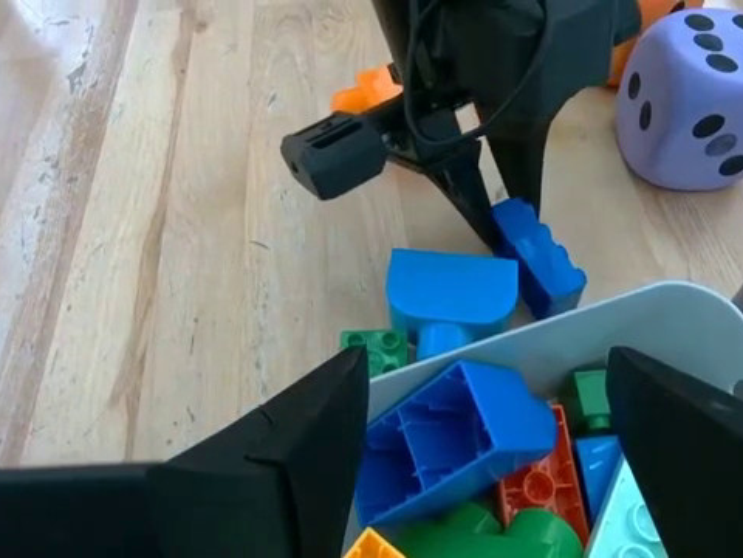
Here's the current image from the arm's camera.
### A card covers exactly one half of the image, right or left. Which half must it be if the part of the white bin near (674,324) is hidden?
right

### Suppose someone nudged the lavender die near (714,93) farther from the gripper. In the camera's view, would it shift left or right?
right

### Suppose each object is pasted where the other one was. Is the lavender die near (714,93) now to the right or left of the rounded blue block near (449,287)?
left

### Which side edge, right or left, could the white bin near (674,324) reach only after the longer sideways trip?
left

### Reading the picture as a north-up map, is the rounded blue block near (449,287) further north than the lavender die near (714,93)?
no

